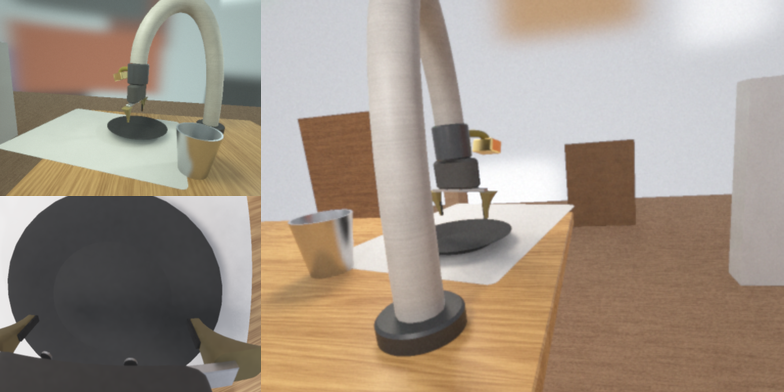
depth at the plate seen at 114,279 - 6.1in
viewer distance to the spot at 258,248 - 5.7in
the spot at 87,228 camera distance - 5.3in
